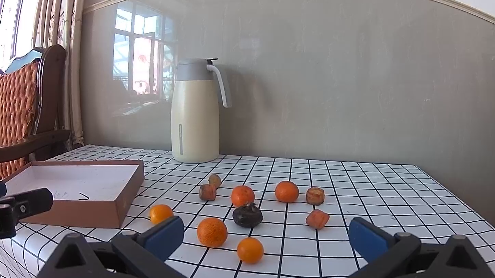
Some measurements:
Suppose each object is pasted where the other one was. Is the cream thermos jug now to the left or right of the brown cut fruit near column 314, row 195?
right
Is it untrue that the cream thermos jug is not left of the brown cut fruit near column 314, row 195?
yes
Using a heat-style depth colormap where near is light and far is dark, would the dark round fruit near column 248, row 215 or the cream thermos jug be the lighter patch? Answer the dark round fruit near column 248, row 215 or the cream thermos jug.
the dark round fruit
